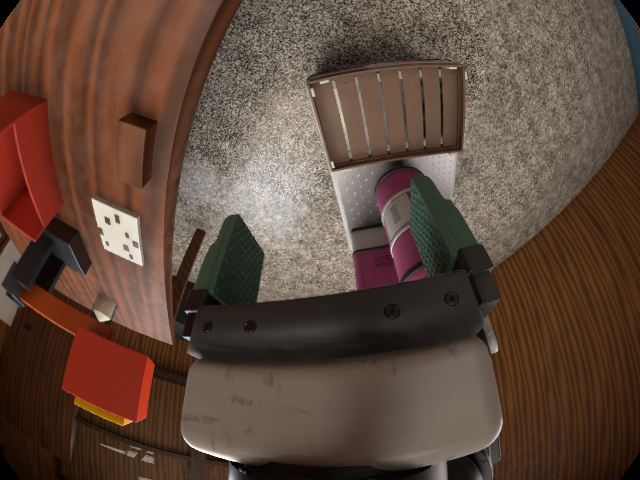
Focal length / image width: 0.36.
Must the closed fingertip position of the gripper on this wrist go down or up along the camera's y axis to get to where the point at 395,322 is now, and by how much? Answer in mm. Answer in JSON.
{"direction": "down", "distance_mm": 34}

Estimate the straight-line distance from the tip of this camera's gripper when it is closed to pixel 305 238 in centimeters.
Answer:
136.0

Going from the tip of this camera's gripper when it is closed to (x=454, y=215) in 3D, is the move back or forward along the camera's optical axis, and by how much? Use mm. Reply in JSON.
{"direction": "back", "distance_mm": 47}

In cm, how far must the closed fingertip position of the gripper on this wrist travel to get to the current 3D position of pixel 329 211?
120.5

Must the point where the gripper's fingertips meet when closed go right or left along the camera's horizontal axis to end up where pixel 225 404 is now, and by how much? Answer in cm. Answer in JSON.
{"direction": "left", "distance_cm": 3.1}

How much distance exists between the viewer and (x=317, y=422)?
0.043 m

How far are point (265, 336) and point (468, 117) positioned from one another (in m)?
1.266

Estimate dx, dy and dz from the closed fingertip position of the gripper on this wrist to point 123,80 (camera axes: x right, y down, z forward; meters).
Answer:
(-0.255, -0.192, 0.036)

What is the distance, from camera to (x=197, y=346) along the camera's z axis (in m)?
0.066

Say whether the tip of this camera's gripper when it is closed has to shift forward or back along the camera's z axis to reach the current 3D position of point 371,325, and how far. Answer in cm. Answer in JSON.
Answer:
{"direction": "back", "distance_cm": 7.2}

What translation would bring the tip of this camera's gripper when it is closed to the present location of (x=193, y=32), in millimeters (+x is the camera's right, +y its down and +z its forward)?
(-140, -210, 18)

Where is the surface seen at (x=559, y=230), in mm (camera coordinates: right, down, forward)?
(2106, -84, 1249)

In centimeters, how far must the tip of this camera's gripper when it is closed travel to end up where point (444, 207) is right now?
6.4

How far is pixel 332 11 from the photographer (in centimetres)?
57.2

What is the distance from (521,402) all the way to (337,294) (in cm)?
230.7

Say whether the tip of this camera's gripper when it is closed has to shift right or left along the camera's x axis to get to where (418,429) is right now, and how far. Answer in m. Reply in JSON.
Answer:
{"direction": "right", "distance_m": 0.017}

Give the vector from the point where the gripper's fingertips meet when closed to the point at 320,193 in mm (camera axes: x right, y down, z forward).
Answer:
(-2, -239, 1101)

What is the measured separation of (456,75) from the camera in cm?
53.6

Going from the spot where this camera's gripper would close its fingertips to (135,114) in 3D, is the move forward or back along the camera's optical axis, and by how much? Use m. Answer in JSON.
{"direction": "forward", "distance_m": 0.072}

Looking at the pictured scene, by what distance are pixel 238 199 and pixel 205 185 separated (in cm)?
21.0
